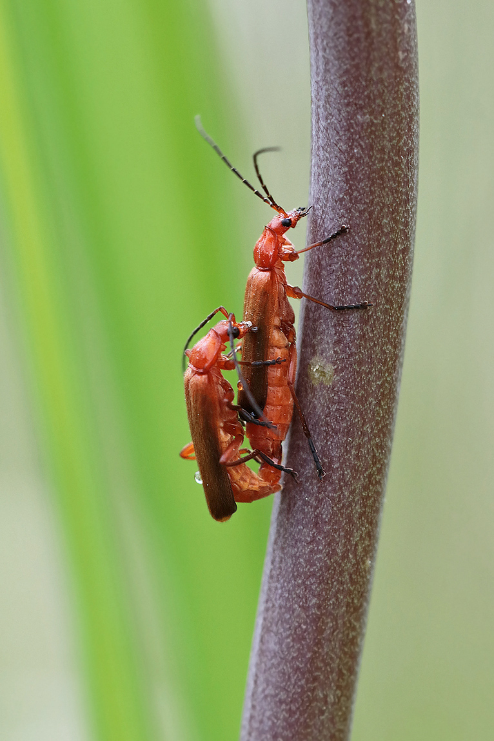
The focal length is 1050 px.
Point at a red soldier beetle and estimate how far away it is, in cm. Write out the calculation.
Pixel: (273, 324)
Edge pixels: (267, 149), (270, 472)
Size in the image = √((270 − 267)² + (472 − 149)²) = 323 px
Actual size ≈ 1.1 cm
Distance = focal length × actual size / size in the image = 1050 × 1.1 / 323 = 3.6 cm
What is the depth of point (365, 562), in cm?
2.7
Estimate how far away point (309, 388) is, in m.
0.027
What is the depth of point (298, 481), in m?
0.028
